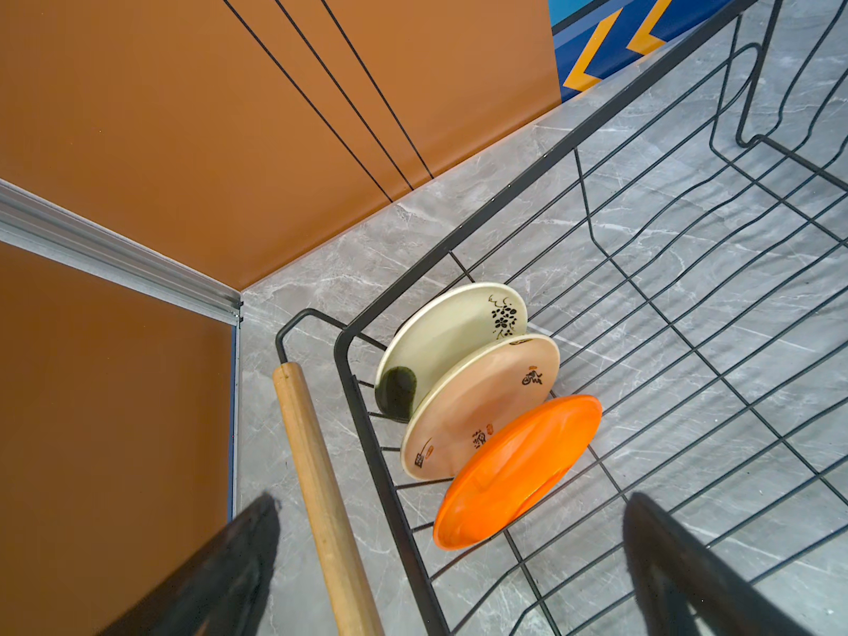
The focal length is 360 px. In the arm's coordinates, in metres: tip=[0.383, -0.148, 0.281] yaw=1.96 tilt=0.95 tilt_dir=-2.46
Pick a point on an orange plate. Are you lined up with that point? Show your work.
Orange plate: at (526, 458)
Where the gripper would land, going straight down: (559, 495)
Error right in the picture ~ -0.009 m
Error up in the picture ~ 0.024 m
Picture right, in the arm's axes = (cos(yaw), sin(yaw)) = (cos(1.96), sin(1.96)) = (-0.379, 0.925)
Picture up, in the arm's axes = (-sin(yaw), cos(yaw)) = (-0.925, -0.379)
Move = error right * picture right + error up * picture up = -0.009 * (-0.379, 0.925) + 0.024 * (-0.925, -0.379) = (-0.019, -0.017) m
Target = tip + move = (0.383, -0.148) + (-0.019, -0.017) = (0.364, -0.165) m
Length of the move = sqrt((-0.019)**2 + (-0.017)**2) = 0.025 m
Lined up (within 0.02 m)? 0.025 >= 0.02, so no
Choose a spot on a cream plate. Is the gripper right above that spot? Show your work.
Cream plate: at (501, 380)
Where the gripper would land, going straight down: (559, 495)
Error right in the picture ~ -0.031 m
Error up in the picture ~ 0.085 m
Picture right, in the arm's axes = (cos(yaw), sin(yaw)) = (cos(1.96), sin(1.96)) = (-0.379, 0.925)
Picture up, in the arm's axes = (-sin(yaw), cos(yaw)) = (-0.925, -0.379)
Move = error right * picture right + error up * picture up = -0.031 * (-0.379, 0.925) + 0.085 * (-0.925, -0.379) = (-0.067, -0.061) m
Target = tip + move = (0.383, -0.148) + (-0.067, -0.061) = (0.316, -0.209) m
Length of the move = sqrt((-0.067)**2 + (-0.061)**2) = 0.091 m
Lined up (within 0.02 m)? 0.091 >= 0.02, so no
